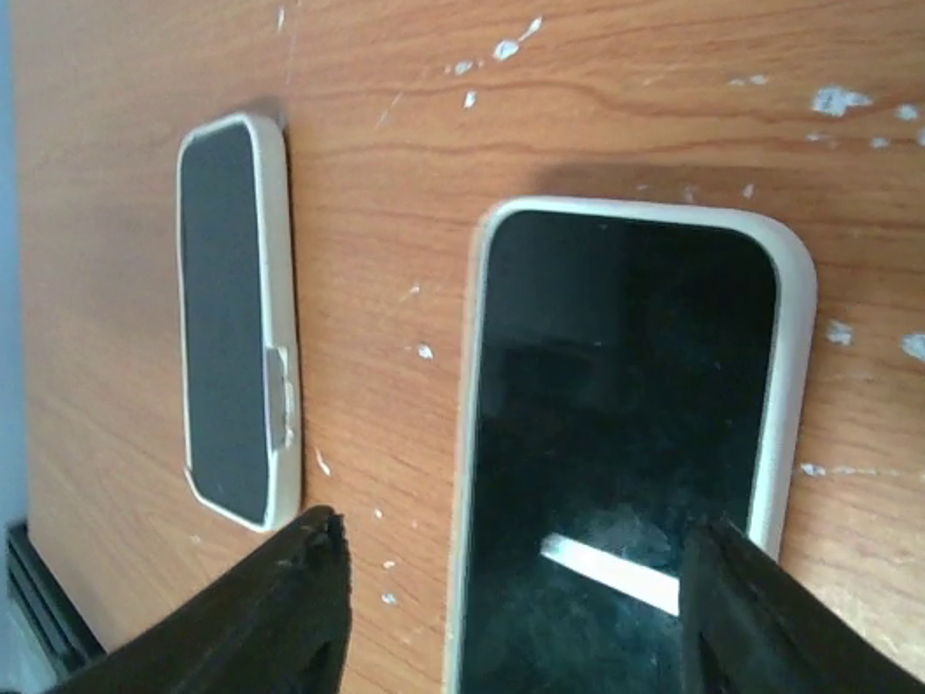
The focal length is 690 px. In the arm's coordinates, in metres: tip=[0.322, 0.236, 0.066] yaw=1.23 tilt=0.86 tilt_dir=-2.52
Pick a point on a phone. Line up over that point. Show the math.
Phone: pixel (640, 332)
Where the gripper would land: (687, 469)
Offset right in the image ≈ -0.010 m
Offset up in the image ≈ 0.025 m
Image right, in the arm's axes = (cos(yaw), sin(yaw)) = (cos(1.23), sin(1.23)) = (0.334, 0.942)
Image up, in the arm's axes = (-sin(yaw), cos(yaw)) = (-0.942, 0.334)
Move = offset right × image right + offset up × image up = -0.010 × (0.334, 0.942) + 0.025 × (-0.942, 0.334) = (-0.027, -0.001) m
Target = tip + move = (0.322, 0.236) + (-0.027, -0.001) = (0.295, 0.235) m
Length of the move = √((-0.027)² + (-0.001)²) = 0.027 m
Lined up before the move (within 0.02 m)? 0.027 ≥ 0.02, so no
